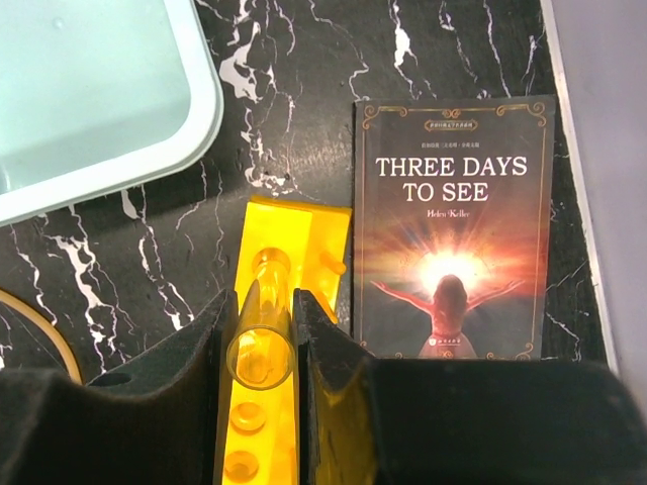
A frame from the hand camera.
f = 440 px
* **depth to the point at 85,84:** 315 millimeters
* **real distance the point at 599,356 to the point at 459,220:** 173 millimeters
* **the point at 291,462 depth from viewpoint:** 278 millimeters
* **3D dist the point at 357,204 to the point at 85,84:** 224 millimeters
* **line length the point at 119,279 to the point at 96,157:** 96 millimeters
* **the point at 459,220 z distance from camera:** 345 millimeters
